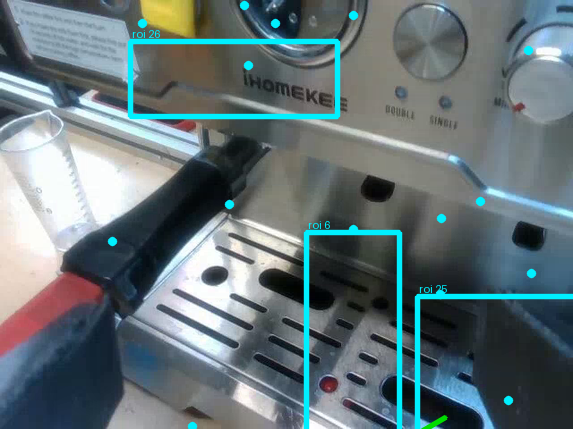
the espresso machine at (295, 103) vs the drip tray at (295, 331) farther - The drip tray.
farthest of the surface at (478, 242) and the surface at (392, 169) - The surface at (478, 242).
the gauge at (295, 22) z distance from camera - 164 millimeters.
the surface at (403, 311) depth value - 348 millimeters.
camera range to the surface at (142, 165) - 584 millimeters.
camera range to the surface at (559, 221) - 154 millimeters.
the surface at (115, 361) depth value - 97 millimeters.
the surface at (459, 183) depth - 164 millimeters.
